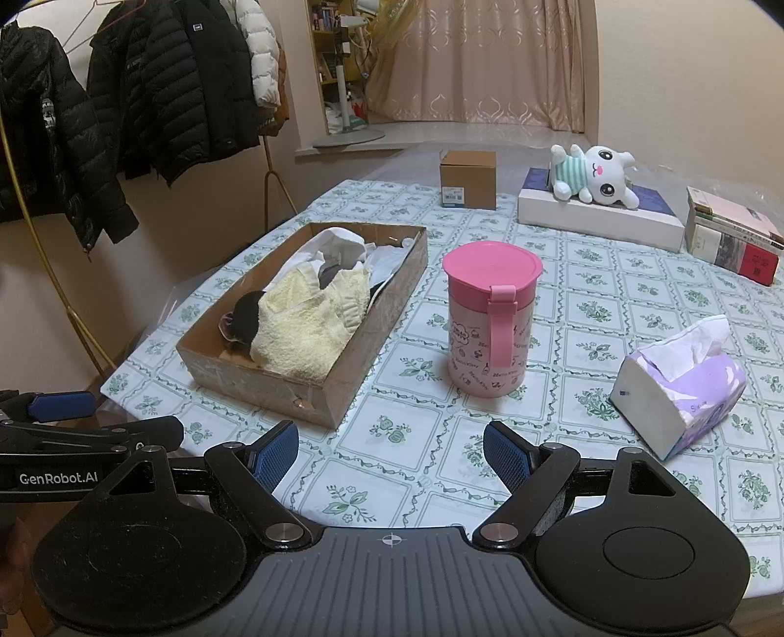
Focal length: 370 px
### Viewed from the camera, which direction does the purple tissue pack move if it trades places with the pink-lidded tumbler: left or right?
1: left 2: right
1

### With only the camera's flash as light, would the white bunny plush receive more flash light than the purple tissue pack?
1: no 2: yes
1

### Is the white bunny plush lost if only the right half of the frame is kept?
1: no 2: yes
1

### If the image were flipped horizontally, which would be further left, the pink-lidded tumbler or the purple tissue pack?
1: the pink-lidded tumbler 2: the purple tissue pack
2

